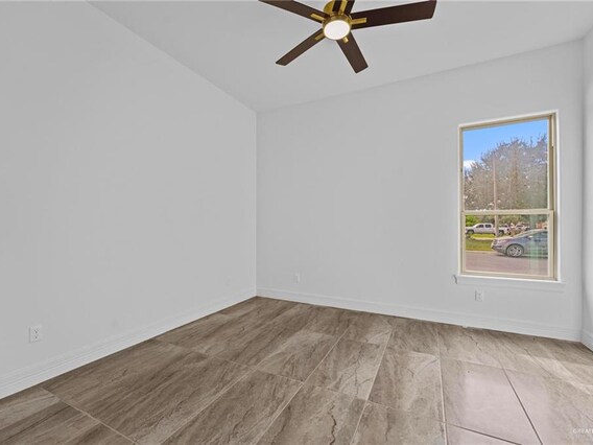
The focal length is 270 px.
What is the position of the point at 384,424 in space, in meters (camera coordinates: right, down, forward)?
(0.52, 1.18, 1.59)

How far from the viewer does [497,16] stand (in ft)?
7.65

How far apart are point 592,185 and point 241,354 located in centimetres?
354

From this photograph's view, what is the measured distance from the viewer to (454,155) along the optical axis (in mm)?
3133

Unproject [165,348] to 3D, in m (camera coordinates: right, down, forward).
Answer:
(-1.24, 1.19, 2.59)

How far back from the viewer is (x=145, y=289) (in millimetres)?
2784

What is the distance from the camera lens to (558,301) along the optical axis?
2699 mm

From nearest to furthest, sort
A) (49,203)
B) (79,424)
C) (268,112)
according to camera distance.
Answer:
1. (79,424)
2. (49,203)
3. (268,112)

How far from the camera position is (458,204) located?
3.13 metres

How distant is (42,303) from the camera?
6.74 ft

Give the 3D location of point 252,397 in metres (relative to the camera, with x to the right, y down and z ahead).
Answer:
(-0.30, 1.19, 1.86)

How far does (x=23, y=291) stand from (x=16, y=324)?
0.22 meters

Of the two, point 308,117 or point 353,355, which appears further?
point 308,117

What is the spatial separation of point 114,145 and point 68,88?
0.51 metres

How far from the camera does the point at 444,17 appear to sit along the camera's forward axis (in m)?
2.35

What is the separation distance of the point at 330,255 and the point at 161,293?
2.16 meters

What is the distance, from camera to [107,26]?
8.01 feet

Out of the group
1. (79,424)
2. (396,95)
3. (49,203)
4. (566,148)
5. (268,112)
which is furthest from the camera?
(268,112)

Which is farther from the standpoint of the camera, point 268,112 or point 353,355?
point 268,112

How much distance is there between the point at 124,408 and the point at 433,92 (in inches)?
163

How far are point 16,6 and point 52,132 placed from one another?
2.78ft

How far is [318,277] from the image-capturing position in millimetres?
3929

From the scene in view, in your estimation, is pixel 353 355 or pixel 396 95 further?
pixel 396 95
